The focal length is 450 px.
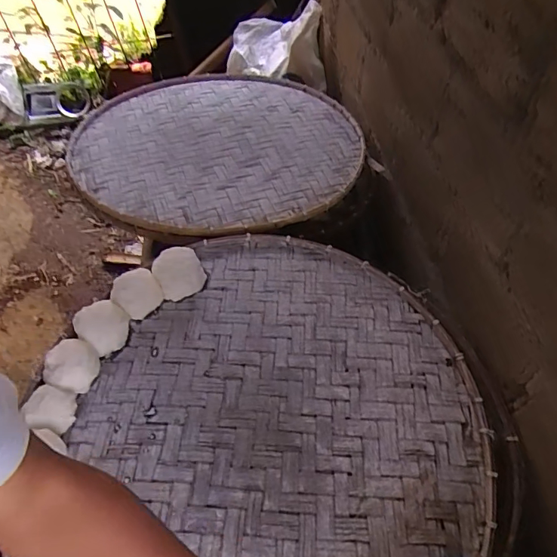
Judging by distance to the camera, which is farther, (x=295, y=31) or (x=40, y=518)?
(x=295, y=31)

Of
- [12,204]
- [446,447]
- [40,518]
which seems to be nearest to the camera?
[40,518]

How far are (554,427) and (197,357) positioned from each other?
53.2 cm

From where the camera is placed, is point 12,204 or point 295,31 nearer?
point 295,31

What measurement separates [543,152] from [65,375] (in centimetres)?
74.4

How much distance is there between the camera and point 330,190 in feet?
3.24

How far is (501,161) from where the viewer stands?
0.67 metres

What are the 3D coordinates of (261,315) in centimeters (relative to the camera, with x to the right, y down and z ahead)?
(-3.0, 6.4, 78.8)

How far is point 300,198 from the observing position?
961mm

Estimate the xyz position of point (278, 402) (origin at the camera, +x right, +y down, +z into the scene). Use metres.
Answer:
(-0.001, 0.194, 0.701)

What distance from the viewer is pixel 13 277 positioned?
59.21 inches

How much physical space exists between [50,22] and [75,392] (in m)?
1.64

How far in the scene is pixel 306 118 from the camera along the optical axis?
1.20m

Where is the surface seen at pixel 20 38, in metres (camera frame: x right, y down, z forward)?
(-1.029, -0.957, 1.786)

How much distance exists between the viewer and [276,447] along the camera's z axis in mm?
664

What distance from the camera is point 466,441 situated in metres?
0.69

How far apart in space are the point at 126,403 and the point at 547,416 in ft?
2.02

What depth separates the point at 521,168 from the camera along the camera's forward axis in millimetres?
614

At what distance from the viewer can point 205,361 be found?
0.74 metres

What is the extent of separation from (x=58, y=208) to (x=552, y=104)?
1663 millimetres

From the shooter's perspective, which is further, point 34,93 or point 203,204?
point 34,93

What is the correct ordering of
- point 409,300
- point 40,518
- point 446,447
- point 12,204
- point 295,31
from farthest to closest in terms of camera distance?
point 12,204
point 295,31
point 409,300
point 446,447
point 40,518

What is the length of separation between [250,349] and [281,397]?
98mm
